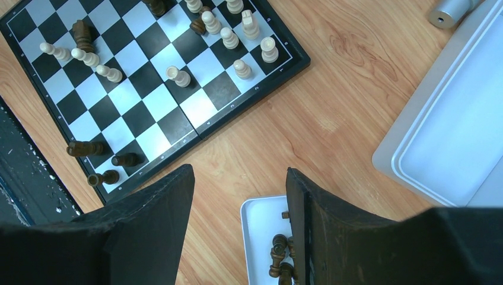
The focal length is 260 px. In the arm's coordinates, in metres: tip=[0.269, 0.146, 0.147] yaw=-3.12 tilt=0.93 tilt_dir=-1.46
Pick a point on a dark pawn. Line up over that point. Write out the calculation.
Dark pawn: at (109, 178)
Where the gripper would land: (259, 162)
Gap right in the picture ≈ -0.165 m
Gap up in the picture ≈ -0.016 m
Picture right, in the arm's axes = (cos(yaw), sin(yaw)) = (cos(-3.12), sin(-3.12)) = (-1.000, -0.022)
Picture up, in the arm's axes = (-sin(yaw), cos(yaw)) = (0.022, -1.000)
Move = gap right × picture right + gap up × picture up = -0.165 × (-1.000, -0.022) + (-0.016) × (0.022, -1.000) = (0.165, 0.020) m
New position = tip + move = (0.269, 0.146) + (0.165, 0.020) = (0.434, 0.166) m
Distance to move = √(0.165² + 0.020²) = 0.166 m
Already lined up (within 0.02 m)? 0.166 ≥ 0.02, so no
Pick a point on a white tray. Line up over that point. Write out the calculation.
White tray: at (263, 222)
Where the gripper would land: (259, 162)
Gap right in the picture ≈ 0.003 m
Gap up in the picture ≈ -0.067 m
Picture right, in the arm's axes = (cos(yaw), sin(yaw)) = (cos(-3.12), sin(-3.12)) = (-1.000, -0.022)
Picture up, in the arm's axes = (-sin(yaw), cos(yaw)) = (0.022, -1.000)
Move = gap right × picture right + gap up × picture up = 0.003 × (-1.000, -0.022) + (-0.067) × (0.022, -1.000) = (-0.004, 0.067) m
New position = tip + move = (0.269, 0.146) + (-0.004, 0.067) = (0.265, 0.213) m
Distance to move = √((-0.004)² + 0.067²) = 0.067 m
Already lined up (within 0.02 m)? 0.067 ≥ 0.02, so no
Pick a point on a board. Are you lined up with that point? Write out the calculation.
Board: at (147, 117)
Where the gripper would land: (259, 162)
Gap right in the picture ≈ -0.125 m
Gap up in the picture ≈ 0.052 m
Picture right, in the arm's axes = (cos(yaw), sin(yaw)) = (cos(-3.12), sin(-3.12)) = (-1.000, -0.022)
Picture up, in the arm's axes = (-sin(yaw), cos(yaw)) = (0.022, -1.000)
Move = gap right × picture right + gap up × picture up = -0.125 × (-1.000, -0.022) + 0.052 × (0.022, -1.000) = (0.126, -0.049) m
New position = tip + move = (0.269, 0.146) + (0.126, -0.049) = (0.395, 0.097) m
Distance to move = √(0.126² + (-0.049)²) = 0.135 m
Lined up (within 0.02 m)? 0.135 ≥ 0.02, so no
